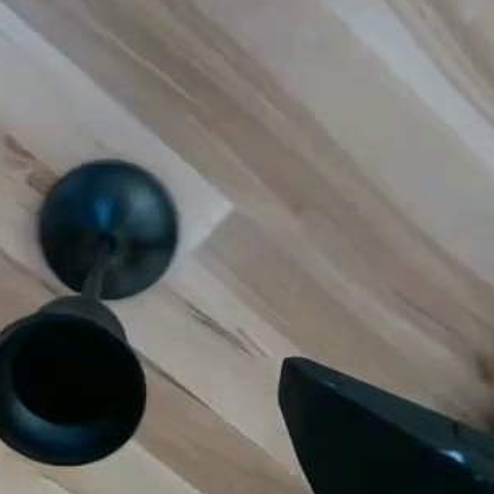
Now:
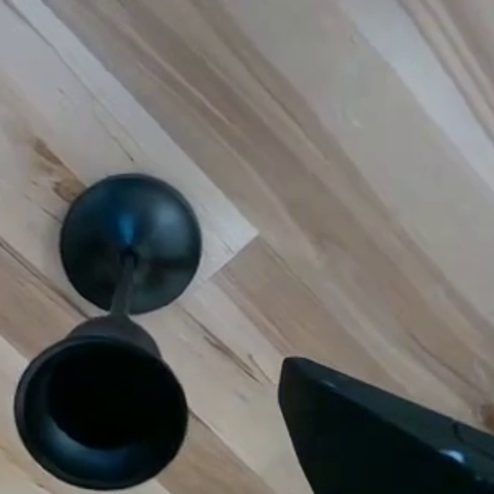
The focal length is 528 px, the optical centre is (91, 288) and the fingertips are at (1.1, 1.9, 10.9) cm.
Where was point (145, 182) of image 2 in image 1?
[117, 167]
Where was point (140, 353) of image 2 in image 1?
[93, 327]
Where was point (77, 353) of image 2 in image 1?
[35, 332]
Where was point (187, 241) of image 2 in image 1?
[163, 220]
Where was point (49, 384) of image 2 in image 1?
[12, 364]
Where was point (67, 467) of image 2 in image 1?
[34, 445]
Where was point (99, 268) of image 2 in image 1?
[82, 256]
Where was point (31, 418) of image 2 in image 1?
out of view
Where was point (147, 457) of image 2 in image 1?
[112, 430]
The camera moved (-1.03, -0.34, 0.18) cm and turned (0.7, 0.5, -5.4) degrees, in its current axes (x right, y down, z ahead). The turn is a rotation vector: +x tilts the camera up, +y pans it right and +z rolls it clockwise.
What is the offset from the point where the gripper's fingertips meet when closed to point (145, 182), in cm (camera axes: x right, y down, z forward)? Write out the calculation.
Same point in image 1: (117, 167)
Lens distortion: small
With the camera's turn undone = (117, 167) rotated by (-0.7, -0.5, 5.4) degrees = (123, 177)
Disparity in x = 123 - 145 = -22 px
Pixels from centre = 123 - 91 = 32 px
Depth = (focal length * move right - pixels from centre * move ahead) / disparity = (528 * (-1.03) - 32 * 0.18) / (-22) = (-543.84 - 5.76) / (-22) = -549.6 / (-22) = 25.0 cm
Right of the camera = (x - centre x) * depth / focal length = (145 - 91) * 25.0 / 528 = 2.6 cm
Down from the camera = (y - centre y) * depth / focal length = (182 - 288) * 25.0 / 528 = -5.0 cm
Offset = (right, down, depth) - fingertips = (2.6, -5.0, 25.0) - (1.1, 1.9, 10.9) = (1.5, -6.9, 14.1) cm
Would closing now pinch that exact spot? no
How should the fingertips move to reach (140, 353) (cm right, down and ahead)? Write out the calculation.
Same point in image 1: (93, 327)
Lens distortion: small
With the camera's turn undone = (93, 327) rotated by (-0.7, -0.5, 5.4) degrees = (84, 333)
Disparity in x = 84 - 140 = -56 px
Pixels from centre = 84 - 91 = -7 px
Depth = (focal length * move right - pixels from centre * move ahead) / disparity = (528 * (-1.03) - (-7) * 0.18) / (-56) = (-543.84 - (-1.26)) / (-56) = -542.58 / (-56) = 9.7 cm
Right of the camera = (x - centre x) * depth / focal length = (140 - 91) * 9.7 / 528 = 0.9 cm
Down from the camera = (y - centre y) * depth / focal length = (353 - 288) * 9.7 / 528 = 1.2 cm
Offset = (right, down, depth) - fingertips = (0.9, 1.2, 9.7) - (1.1, 1.9, 10.9) = (-0.2, -0.7, -1.2) cm
Would closing now pinch that exact spot? maybe
